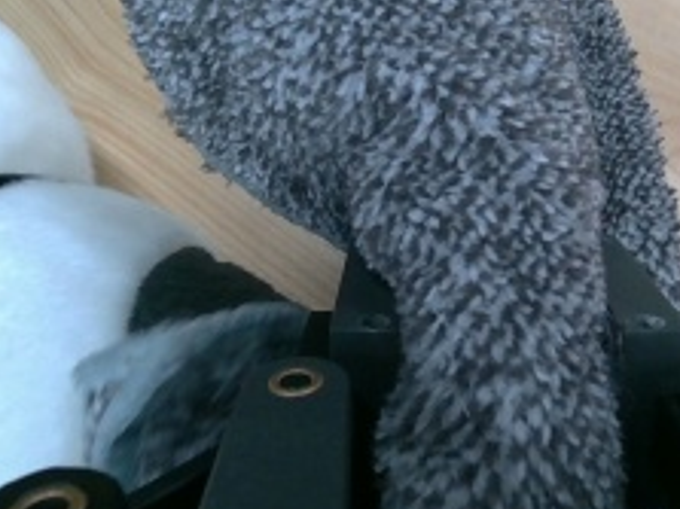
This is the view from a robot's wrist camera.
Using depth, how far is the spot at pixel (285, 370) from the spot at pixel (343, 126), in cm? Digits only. 3.3
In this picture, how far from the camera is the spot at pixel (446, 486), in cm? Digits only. 6.7
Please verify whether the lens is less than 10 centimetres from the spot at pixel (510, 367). yes
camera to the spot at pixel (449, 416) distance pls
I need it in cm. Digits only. 6.9
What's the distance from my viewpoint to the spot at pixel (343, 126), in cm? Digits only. 8.9
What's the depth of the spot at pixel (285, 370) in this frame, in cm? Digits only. 7.6
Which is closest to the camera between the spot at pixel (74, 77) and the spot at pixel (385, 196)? spot at pixel (385, 196)
